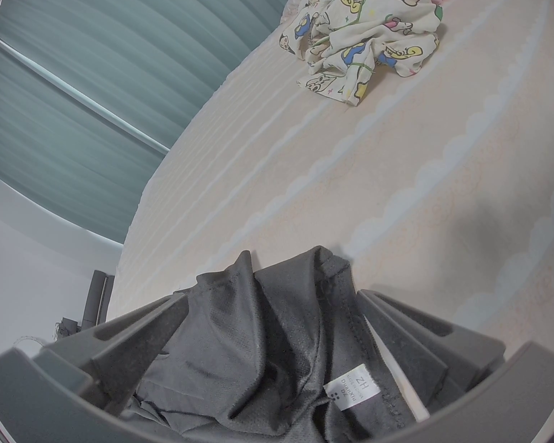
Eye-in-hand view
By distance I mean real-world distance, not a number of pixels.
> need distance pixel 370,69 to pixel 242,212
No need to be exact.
208 millimeters
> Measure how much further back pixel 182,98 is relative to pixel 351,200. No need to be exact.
995 millimeters
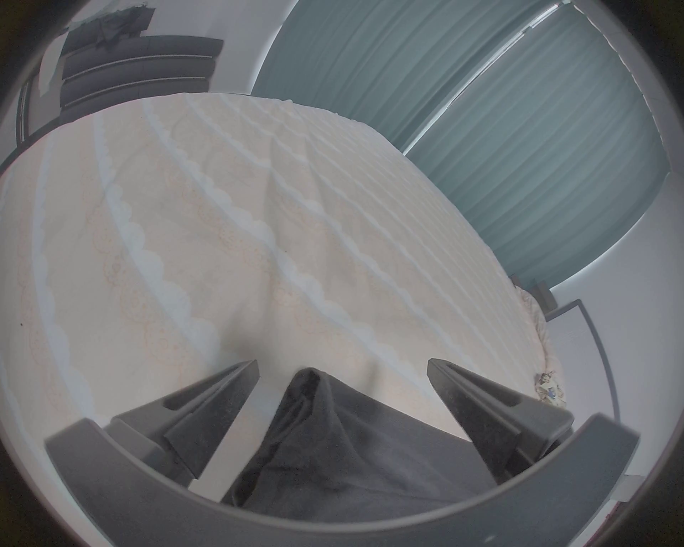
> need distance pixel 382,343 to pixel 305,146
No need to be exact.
315 millimeters
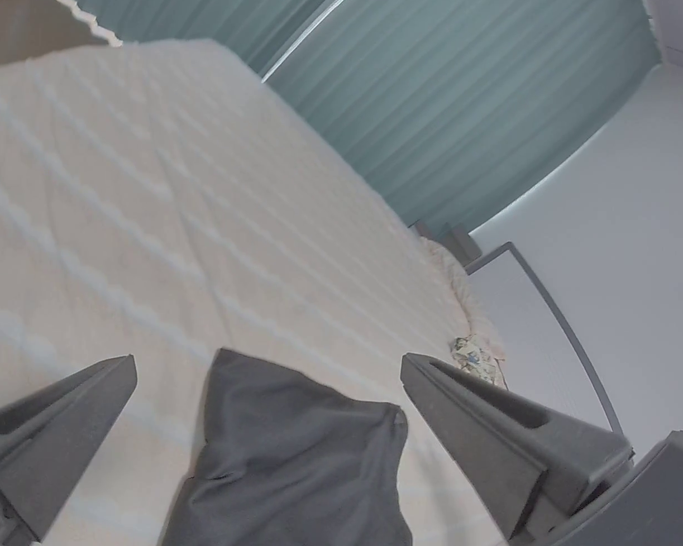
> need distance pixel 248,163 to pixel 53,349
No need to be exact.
479 millimeters
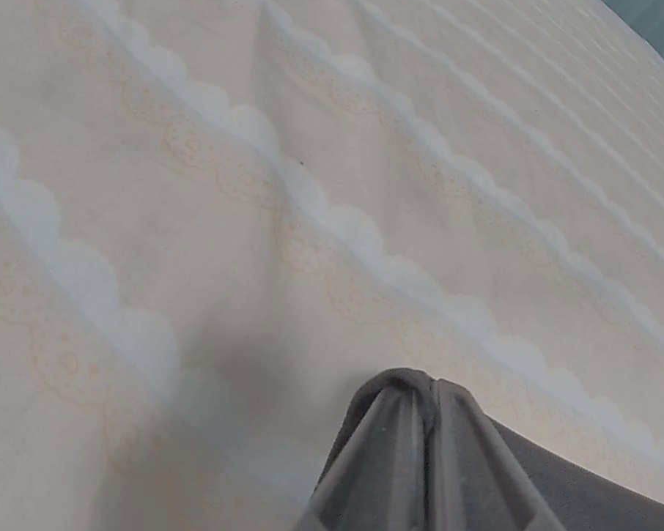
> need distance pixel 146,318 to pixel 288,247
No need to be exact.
50 millimeters
